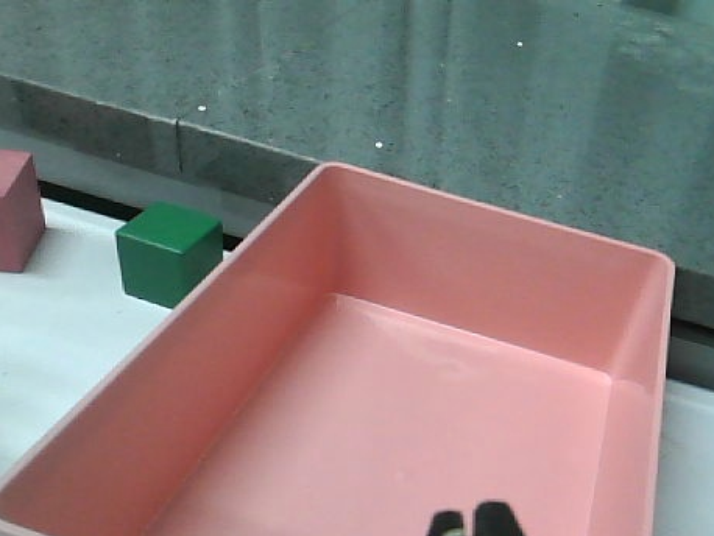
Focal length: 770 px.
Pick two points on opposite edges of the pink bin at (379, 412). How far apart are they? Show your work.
Real span ≈ 25.0 cm
Opposite edges: (57, 424), (656, 472)
Span in the image = sqrt((656 - 57)^2 + (472 - 424)^2) = 601 px
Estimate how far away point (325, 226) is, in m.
0.516
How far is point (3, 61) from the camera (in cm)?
55.0
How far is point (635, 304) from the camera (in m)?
0.510
